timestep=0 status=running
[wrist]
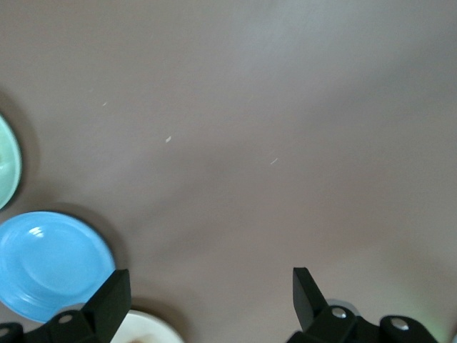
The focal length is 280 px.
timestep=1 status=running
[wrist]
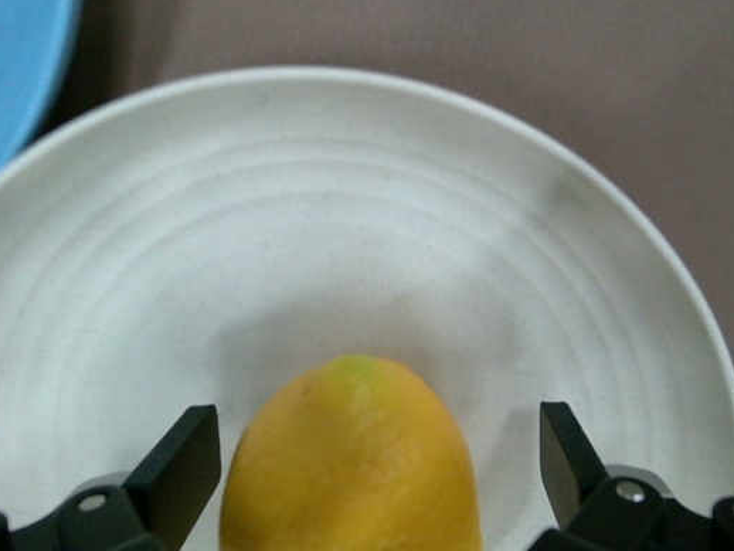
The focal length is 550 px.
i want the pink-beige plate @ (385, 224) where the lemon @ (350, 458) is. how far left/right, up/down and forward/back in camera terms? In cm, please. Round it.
1 centimeter to the left, 5 centimeters down, 3 centimeters back
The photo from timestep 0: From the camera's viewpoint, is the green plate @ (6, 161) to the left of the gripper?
Yes
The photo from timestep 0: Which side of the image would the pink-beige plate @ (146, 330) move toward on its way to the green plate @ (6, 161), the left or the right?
Left
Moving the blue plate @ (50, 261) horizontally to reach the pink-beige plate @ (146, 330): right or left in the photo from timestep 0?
Right
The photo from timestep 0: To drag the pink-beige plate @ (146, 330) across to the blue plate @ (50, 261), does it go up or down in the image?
Up
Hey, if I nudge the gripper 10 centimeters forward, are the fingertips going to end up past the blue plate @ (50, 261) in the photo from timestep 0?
No
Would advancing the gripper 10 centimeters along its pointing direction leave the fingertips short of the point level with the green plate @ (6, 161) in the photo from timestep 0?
Yes
